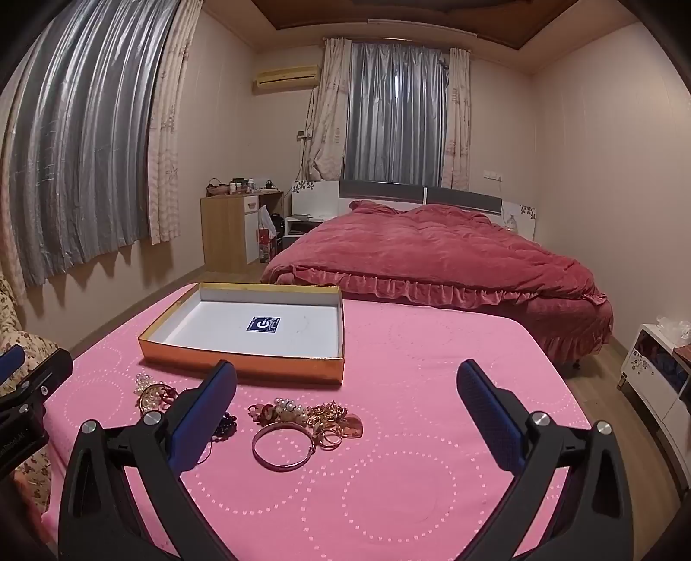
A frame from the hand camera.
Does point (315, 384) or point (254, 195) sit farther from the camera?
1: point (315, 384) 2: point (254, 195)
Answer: 2: point (254, 195)
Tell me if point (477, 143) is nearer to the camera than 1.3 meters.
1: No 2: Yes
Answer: 1: No
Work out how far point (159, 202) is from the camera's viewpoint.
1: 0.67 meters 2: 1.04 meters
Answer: 2: 1.04 meters
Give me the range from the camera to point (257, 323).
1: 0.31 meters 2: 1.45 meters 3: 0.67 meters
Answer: 1: 0.31 meters
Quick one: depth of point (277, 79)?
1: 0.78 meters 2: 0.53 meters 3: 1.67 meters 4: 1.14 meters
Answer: 3: 1.67 meters
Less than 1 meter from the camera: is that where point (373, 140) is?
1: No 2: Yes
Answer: 1: No
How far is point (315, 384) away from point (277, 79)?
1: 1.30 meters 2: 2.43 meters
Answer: 2: 2.43 meters
